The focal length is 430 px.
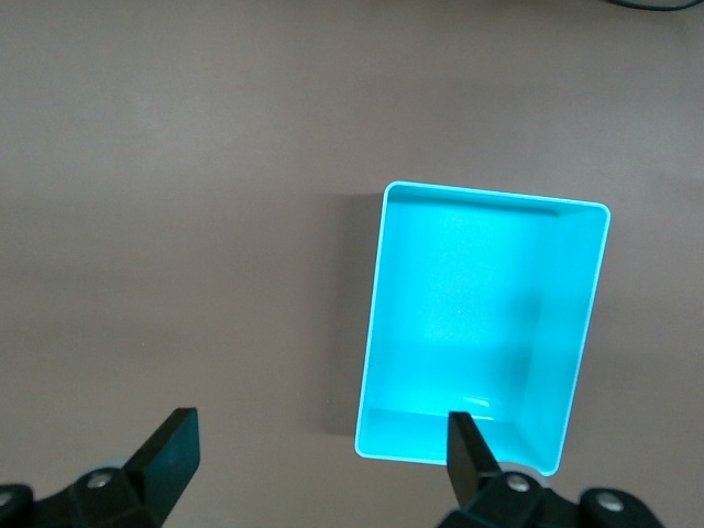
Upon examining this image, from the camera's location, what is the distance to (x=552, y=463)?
0.48 m

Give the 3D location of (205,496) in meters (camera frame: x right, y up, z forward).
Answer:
(-0.219, -0.339, 0.620)

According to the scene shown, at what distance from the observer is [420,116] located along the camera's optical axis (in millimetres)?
537

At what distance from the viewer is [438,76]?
0.53 m

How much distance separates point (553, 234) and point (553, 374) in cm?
17.6

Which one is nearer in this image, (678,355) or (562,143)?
(562,143)

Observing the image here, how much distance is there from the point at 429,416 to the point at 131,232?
477mm

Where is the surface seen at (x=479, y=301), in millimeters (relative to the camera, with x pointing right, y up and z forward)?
(166, -48, 568)

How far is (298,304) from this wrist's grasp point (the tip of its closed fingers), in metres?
0.42

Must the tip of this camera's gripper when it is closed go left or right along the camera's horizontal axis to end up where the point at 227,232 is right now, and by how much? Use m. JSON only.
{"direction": "left", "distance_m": 0.158}

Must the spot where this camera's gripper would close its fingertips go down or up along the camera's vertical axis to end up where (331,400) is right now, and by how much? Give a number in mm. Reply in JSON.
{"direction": "down", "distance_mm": 129}

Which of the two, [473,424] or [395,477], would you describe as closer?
[473,424]

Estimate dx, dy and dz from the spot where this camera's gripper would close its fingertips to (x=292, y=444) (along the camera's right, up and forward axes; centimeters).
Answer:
(-7.8, -19.6, 44.1)

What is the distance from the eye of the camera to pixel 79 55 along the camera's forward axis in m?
0.53

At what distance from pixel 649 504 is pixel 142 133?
86.9cm

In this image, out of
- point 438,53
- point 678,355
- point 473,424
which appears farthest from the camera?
point 678,355

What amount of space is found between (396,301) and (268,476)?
1.040ft

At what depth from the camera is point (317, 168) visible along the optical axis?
0.55 m

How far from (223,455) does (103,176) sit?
0.42 m

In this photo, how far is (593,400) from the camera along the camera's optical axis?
586 millimetres

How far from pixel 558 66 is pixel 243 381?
58.2cm

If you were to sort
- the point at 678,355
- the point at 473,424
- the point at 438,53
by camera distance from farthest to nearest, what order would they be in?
the point at 678,355 → the point at 438,53 → the point at 473,424

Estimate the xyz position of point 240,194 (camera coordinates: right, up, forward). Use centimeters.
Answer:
(-14.9, 9.4, 55.6)

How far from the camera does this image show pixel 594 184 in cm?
54.5

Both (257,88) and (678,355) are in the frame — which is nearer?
(257,88)

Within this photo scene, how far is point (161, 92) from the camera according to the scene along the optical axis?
53.9cm

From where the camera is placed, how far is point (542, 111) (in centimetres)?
53.4
